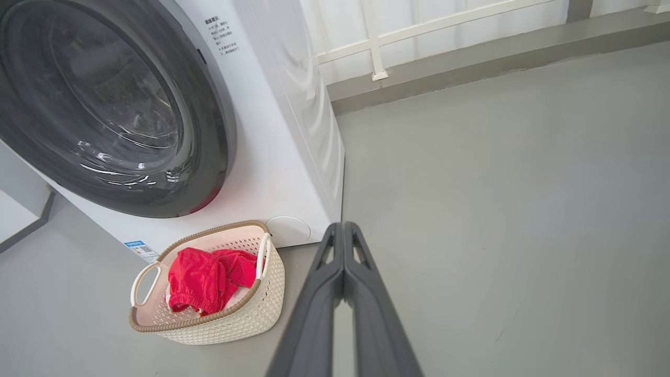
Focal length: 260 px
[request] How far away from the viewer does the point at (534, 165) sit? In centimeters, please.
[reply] Maybe 61.7 cm.
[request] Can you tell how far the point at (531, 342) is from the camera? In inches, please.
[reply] Somewhere near 14.5 in.
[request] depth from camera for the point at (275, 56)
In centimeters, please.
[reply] 42.7 cm.
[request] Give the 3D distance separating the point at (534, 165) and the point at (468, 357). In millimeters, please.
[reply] Estimated: 487 mm.
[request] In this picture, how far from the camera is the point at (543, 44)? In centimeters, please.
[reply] Around 94.1 cm.
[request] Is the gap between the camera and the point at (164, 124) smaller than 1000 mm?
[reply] yes
